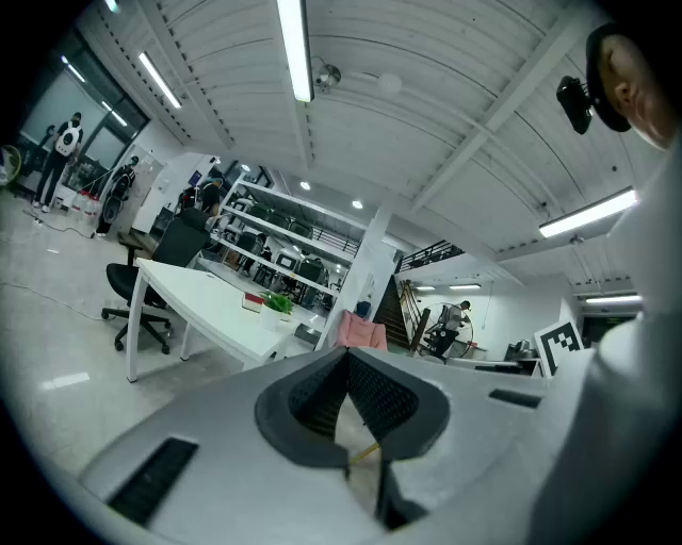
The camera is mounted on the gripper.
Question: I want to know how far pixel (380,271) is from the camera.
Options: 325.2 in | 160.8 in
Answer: 160.8 in

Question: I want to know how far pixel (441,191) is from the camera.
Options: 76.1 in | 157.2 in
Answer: 76.1 in

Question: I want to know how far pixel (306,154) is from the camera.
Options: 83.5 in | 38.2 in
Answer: 83.5 in

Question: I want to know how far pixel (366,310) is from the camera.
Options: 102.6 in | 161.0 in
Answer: 161.0 in

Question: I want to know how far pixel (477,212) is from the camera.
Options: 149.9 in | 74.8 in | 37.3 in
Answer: 74.8 in

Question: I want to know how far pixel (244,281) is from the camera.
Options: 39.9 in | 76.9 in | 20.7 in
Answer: 76.9 in

